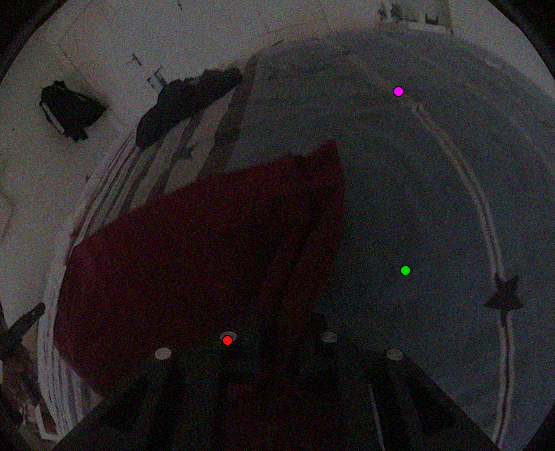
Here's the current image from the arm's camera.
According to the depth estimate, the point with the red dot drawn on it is 8 cm from the camera.
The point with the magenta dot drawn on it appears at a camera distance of 21 cm.
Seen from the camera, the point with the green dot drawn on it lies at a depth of 12 cm.
